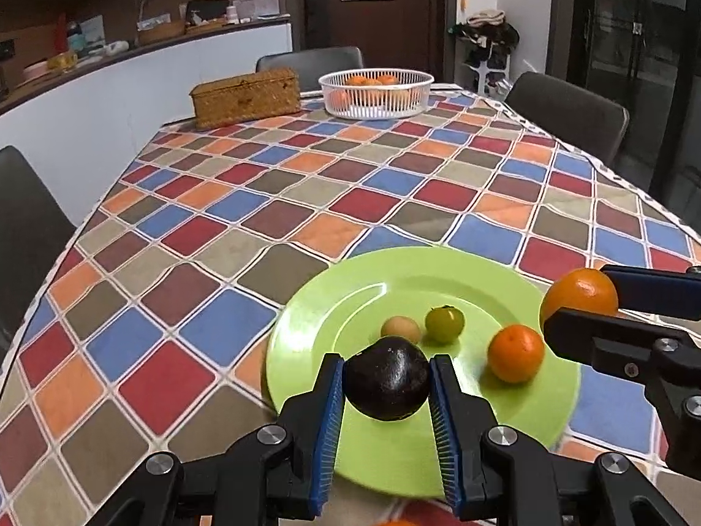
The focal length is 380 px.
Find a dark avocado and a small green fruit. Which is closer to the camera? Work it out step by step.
Dark avocado: at (388, 385), depth: about 10.9 cm
Small green fruit: at (444, 322), depth: about 26.2 cm
Depths: 10.9 < 26.2
Answer: dark avocado
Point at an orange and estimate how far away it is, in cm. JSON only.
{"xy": [579, 296], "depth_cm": 13.1}
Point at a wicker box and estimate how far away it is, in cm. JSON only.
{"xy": [245, 97], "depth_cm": 74.6}
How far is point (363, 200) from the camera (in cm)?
45.7
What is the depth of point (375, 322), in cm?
29.0
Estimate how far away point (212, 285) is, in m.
0.332
